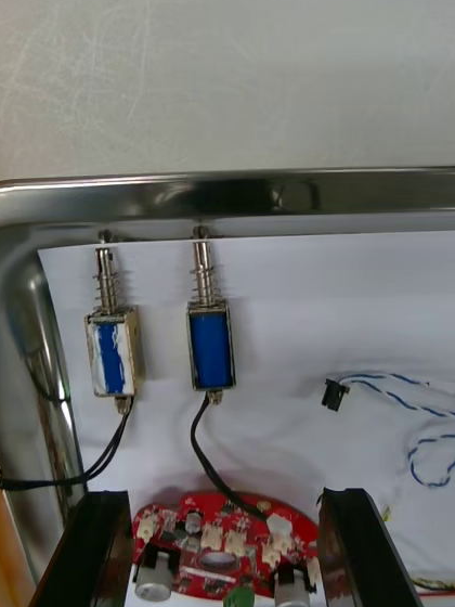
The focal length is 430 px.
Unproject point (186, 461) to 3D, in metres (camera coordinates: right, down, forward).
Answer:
(-0.018, 0.068, 0.183)

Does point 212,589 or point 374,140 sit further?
point 212,589

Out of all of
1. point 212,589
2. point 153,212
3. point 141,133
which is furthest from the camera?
point 212,589

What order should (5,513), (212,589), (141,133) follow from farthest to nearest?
(212,589) → (5,513) → (141,133)

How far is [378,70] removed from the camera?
0.428ft

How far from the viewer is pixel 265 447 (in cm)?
18.3

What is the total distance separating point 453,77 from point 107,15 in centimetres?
10.7

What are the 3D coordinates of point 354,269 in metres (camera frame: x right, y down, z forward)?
(0.046, -0.012, 0.154)

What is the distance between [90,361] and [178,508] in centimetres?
7.9

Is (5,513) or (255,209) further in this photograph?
(5,513)

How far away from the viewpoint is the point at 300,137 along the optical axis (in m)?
0.137

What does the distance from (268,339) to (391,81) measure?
0.315 feet

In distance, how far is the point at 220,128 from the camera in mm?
135

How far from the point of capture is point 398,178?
11.3 centimetres

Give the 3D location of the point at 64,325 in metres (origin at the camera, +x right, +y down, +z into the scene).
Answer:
(-0.060, 0.008, 0.157)

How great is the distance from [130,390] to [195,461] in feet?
0.176

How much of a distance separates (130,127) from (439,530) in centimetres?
22.8

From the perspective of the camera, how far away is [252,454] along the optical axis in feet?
0.603

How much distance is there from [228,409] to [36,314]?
0.269ft

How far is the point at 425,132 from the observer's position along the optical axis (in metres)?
0.138

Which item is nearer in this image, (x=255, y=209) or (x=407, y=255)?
(x=255, y=209)

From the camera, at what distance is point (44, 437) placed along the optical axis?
163 mm

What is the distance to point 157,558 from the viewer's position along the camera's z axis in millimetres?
188
